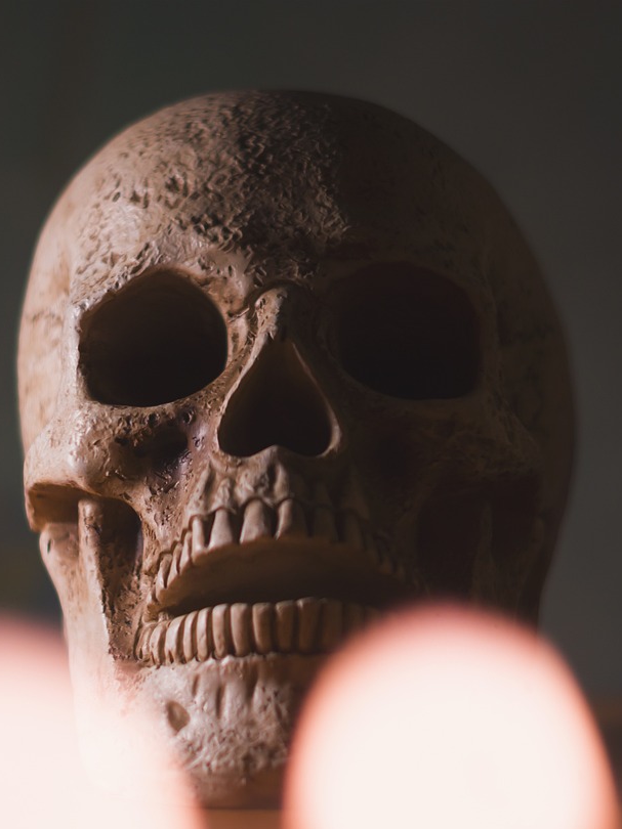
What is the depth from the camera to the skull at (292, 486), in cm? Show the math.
Opposite edges: (274, 91), (274, 805)
Physical size parallel to the image plane ≈ 18.3 cm
Size in pixels = 805 - 91 = 714 px
Focal length ≈ 2770 px
Distance from the camera = focal length · physical size / size in pixels = 2770 · 18.3 / 714 = 71.0 cm
